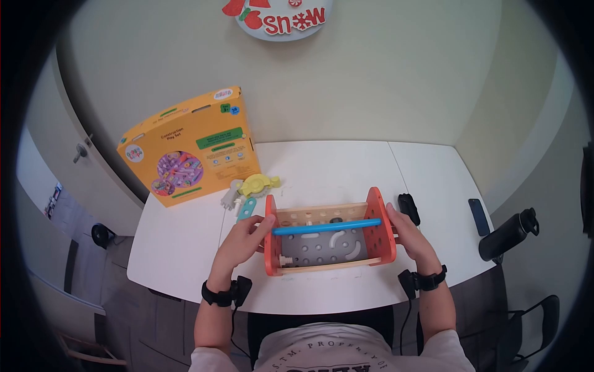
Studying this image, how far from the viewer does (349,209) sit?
46.8cm

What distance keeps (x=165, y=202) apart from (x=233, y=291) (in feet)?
1.481

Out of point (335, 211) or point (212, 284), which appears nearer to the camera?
point (212, 284)

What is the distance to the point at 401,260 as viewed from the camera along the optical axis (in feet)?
1.479

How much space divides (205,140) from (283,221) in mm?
304

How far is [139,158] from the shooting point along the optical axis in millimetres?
386

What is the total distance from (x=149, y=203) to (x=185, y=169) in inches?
11.51

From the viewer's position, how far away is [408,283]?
33.6cm

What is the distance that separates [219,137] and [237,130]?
0.052 meters

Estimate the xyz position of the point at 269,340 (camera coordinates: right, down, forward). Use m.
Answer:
(-0.109, 0.443, 0.426)

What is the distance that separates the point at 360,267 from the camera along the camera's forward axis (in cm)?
45.1

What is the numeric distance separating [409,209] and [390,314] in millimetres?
393

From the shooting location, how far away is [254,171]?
58.9 cm

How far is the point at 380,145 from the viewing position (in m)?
0.722

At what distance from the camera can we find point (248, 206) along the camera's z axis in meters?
0.571

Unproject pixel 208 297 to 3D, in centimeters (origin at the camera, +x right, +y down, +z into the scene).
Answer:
(-18.7, 20.6, 28.8)

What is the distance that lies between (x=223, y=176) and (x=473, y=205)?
37.87 inches

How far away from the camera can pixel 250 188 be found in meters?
0.572

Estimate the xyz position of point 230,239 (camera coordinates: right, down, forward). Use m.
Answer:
(-0.144, 0.094, 0.334)
